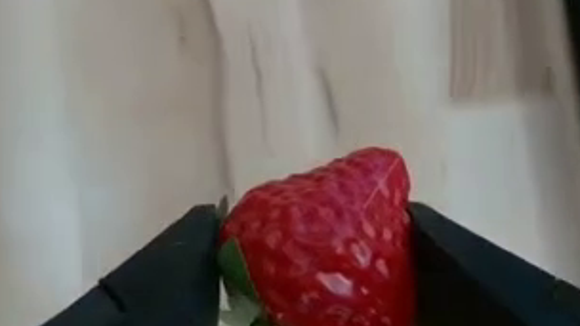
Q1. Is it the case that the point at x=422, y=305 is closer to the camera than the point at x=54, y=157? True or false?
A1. True.

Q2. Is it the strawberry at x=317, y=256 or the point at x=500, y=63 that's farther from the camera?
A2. The point at x=500, y=63.

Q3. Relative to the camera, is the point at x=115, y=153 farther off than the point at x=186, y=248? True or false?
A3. True.

